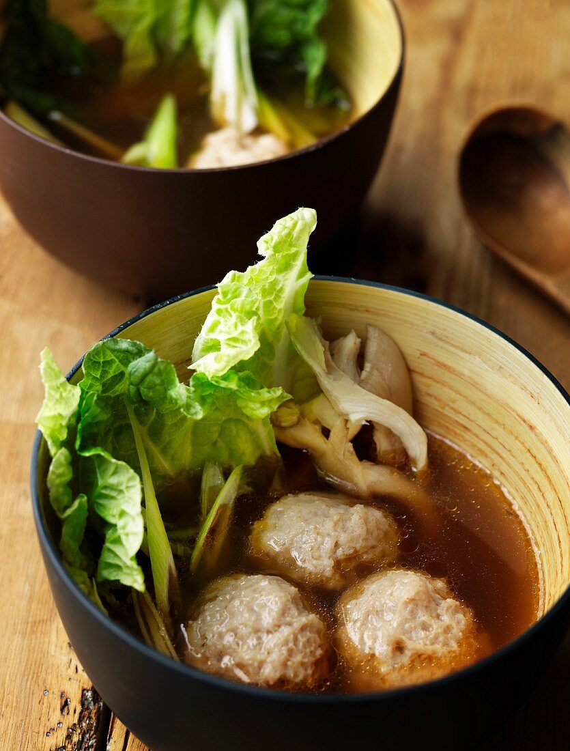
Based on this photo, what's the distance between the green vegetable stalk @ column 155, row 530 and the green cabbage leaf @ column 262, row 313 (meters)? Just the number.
0.065
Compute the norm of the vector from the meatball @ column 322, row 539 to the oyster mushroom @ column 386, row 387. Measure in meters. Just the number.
0.052
